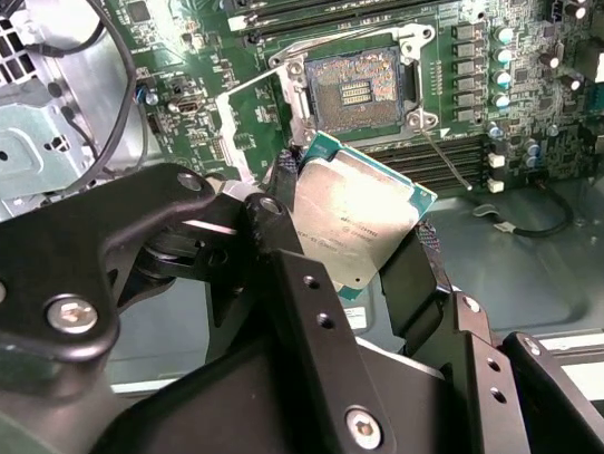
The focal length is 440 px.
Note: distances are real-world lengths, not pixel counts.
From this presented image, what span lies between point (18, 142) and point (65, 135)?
2.3 cm

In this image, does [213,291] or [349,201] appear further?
[349,201]

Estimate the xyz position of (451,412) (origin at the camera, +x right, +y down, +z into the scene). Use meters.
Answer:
(0.029, 0.036, 0.083)

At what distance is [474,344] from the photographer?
9.7 cm

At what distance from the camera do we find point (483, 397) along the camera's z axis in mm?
81

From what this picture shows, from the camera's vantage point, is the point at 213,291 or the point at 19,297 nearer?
the point at 19,297

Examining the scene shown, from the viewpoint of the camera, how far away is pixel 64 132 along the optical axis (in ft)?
0.773

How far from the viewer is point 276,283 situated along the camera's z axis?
86 millimetres

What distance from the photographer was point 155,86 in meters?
0.296

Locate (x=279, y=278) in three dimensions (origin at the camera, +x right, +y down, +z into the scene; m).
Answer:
(-0.004, 0.010, 0.087)

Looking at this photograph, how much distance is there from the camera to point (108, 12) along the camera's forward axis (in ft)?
0.889

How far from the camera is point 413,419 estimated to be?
7.6 cm

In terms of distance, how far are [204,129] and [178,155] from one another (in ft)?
0.097

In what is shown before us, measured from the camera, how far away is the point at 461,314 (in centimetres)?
11.1

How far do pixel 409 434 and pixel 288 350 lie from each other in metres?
0.025

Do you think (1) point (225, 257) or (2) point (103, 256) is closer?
(2) point (103, 256)

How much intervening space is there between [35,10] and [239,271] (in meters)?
0.275

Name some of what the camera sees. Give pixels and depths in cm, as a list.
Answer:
- cpu (356, 222): 14.6 cm
